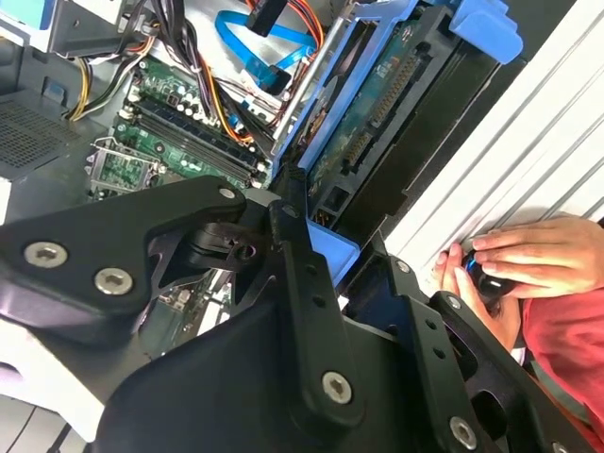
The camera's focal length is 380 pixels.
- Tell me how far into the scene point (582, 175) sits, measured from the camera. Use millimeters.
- 421 millimeters
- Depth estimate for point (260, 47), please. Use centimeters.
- 37.1 centimeters
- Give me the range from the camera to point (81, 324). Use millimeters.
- 61 millimeters
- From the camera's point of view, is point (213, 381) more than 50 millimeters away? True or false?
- True
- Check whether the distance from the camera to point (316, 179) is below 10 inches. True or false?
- True
